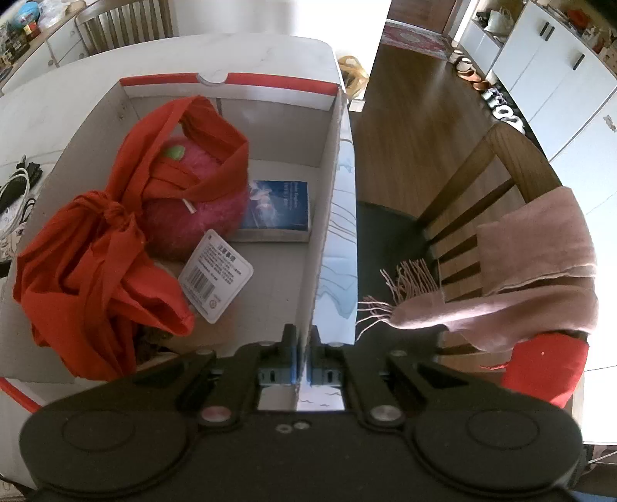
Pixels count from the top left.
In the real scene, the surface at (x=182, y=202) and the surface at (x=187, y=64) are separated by 35.9 cm, point to point.
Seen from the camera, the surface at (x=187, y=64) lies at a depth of 34.6 cm.
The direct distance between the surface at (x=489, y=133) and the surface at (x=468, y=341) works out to 36.4 cm.
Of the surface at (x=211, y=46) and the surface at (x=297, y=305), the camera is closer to the surface at (x=297, y=305).
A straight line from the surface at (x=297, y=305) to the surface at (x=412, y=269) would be 42.2 cm long.
